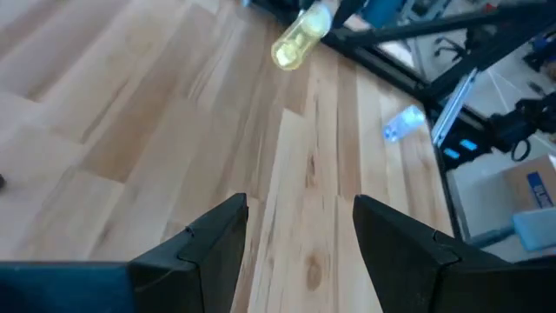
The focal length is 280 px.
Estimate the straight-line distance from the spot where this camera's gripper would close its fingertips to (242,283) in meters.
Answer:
0.172

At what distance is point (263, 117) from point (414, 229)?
295 mm

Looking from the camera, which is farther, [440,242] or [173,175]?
[173,175]

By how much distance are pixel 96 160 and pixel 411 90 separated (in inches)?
22.20

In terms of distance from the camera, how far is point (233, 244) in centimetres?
8.2

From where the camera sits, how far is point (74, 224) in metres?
0.210

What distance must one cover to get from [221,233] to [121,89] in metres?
0.269

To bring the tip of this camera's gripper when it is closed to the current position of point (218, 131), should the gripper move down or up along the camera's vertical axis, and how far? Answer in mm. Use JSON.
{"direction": "up", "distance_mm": 49}

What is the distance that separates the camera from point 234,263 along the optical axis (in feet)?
0.279

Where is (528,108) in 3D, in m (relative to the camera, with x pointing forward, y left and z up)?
(0.623, -0.557, 0.113)

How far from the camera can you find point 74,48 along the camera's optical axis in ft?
0.908

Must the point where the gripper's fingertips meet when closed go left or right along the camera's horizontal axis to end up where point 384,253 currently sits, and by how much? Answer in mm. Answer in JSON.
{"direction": "right", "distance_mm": 21}

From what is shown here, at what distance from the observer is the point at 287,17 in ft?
1.544

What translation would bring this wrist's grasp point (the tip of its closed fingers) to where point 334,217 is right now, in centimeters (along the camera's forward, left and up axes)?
(22.6, -5.5, -5.1)

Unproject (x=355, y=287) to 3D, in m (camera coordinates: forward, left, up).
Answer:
(0.304, -0.082, -0.139)

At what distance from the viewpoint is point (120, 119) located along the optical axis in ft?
0.870

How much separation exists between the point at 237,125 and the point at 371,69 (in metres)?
0.345

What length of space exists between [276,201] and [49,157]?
0.205 metres

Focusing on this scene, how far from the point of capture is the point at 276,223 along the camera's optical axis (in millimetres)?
294

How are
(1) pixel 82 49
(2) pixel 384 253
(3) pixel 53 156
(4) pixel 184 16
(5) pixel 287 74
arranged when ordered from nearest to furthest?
(2) pixel 384 253, (3) pixel 53 156, (1) pixel 82 49, (4) pixel 184 16, (5) pixel 287 74

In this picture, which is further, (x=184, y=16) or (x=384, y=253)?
(x=184, y=16)

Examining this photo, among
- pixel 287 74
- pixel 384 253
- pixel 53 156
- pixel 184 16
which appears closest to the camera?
pixel 384 253

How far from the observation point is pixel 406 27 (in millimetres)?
480

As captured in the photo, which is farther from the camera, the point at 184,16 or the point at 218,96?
the point at 184,16

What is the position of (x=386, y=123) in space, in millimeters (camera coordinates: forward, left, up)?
(486, -184, 61)

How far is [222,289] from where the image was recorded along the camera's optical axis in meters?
0.075

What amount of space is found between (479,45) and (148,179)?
56.8 cm
